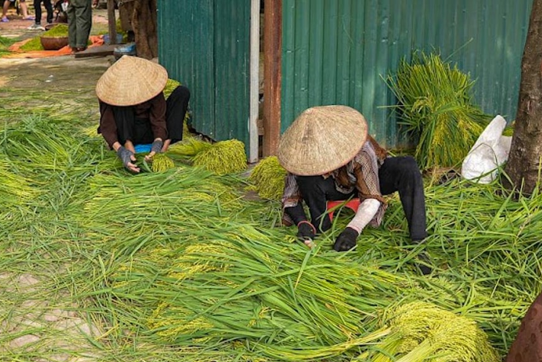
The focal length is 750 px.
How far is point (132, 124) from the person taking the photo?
17.9 ft

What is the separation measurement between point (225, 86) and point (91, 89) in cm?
292

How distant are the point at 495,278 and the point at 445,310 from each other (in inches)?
25.6

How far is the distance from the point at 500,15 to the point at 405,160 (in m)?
3.15

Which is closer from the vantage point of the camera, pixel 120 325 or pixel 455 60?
pixel 120 325

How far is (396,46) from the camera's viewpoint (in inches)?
237

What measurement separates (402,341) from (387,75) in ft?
11.2

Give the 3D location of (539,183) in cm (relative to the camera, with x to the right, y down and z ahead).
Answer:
(154, 2, 444)

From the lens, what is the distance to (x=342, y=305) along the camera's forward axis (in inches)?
130

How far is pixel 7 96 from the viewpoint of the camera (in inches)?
319

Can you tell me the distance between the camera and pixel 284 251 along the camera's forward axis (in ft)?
12.1

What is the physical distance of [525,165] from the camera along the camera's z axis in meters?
4.49

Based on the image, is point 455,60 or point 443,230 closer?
point 443,230

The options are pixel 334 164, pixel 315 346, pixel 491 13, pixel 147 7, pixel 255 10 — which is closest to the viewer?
pixel 315 346

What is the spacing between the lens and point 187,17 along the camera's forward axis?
6704mm

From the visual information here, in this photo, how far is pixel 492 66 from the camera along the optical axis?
6.72 metres

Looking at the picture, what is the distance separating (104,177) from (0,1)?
1752 centimetres

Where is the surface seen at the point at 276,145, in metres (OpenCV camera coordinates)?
(0.04, -0.26, 5.61)

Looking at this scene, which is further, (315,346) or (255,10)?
(255,10)

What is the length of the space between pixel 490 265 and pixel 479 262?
6 centimetres

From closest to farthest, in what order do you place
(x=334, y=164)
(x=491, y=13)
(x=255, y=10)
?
1. (x=334, y=164)
2. (x=255, y=10)
3. (x=491, y=13)

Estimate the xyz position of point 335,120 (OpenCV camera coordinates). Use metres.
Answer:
(0.32, -0.30, 3.79)

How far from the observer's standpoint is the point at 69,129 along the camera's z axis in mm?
6268
